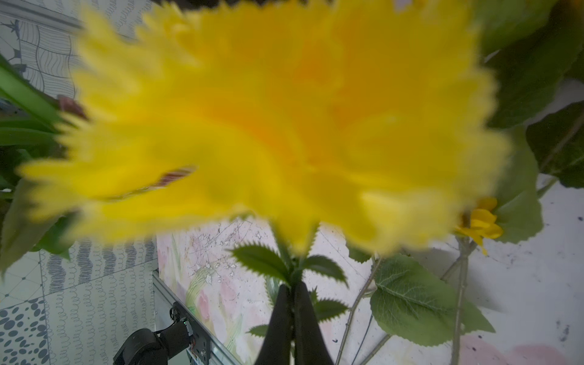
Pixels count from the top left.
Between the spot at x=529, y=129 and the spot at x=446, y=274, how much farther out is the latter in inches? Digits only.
1.7
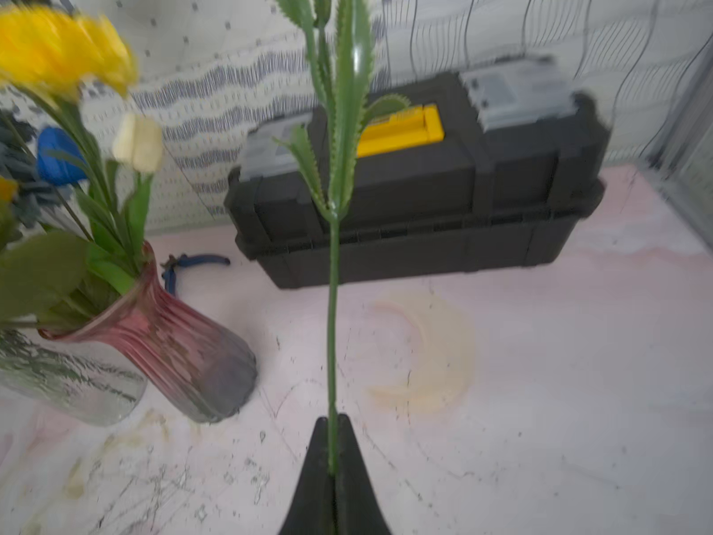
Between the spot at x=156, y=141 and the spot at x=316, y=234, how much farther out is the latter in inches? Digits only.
5.2
